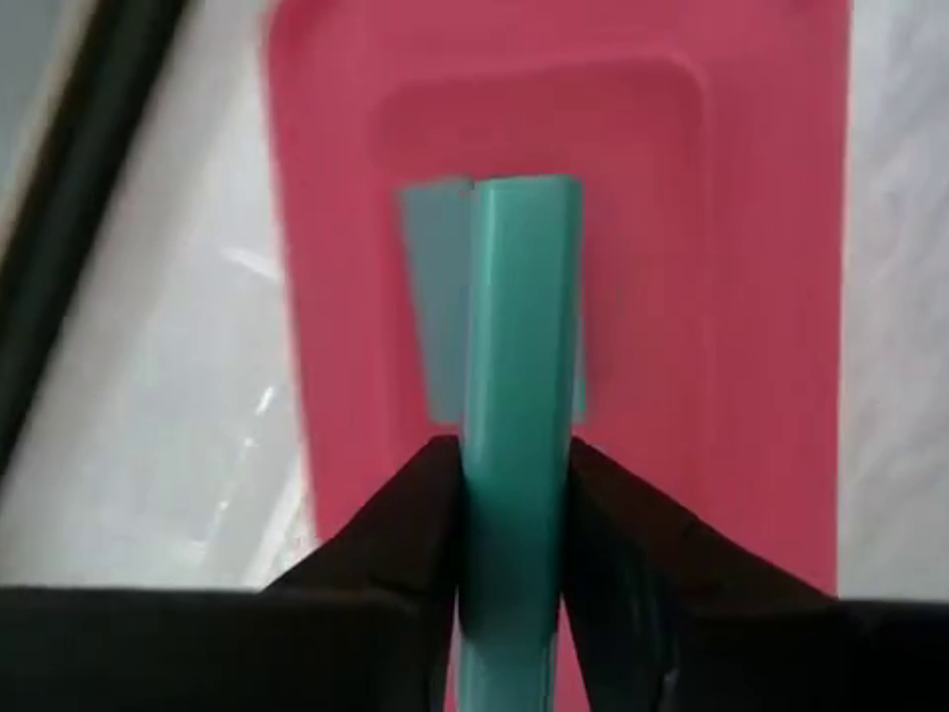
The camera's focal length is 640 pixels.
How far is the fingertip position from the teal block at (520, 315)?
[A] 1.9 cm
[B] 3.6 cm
[B]
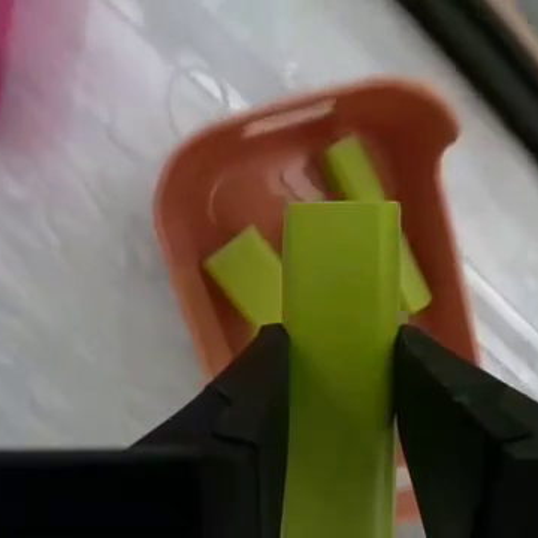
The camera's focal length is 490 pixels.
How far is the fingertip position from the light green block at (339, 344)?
1.5 cm
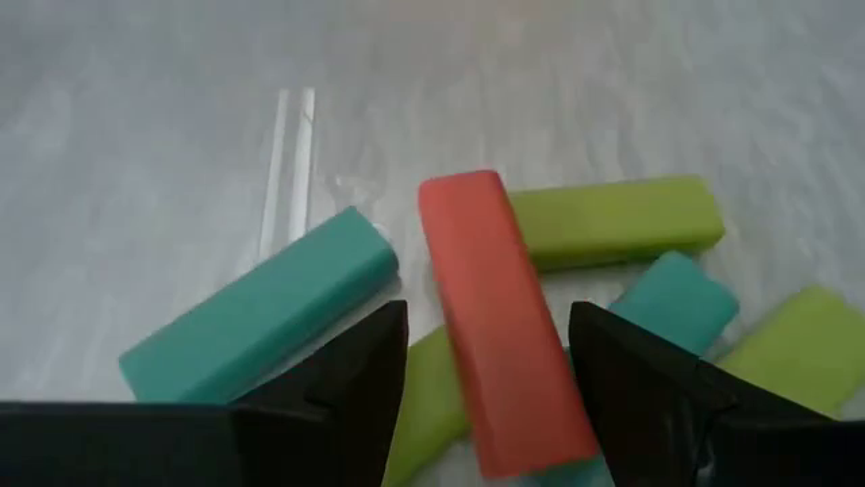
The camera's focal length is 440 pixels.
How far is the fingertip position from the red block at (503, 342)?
1.3 cm
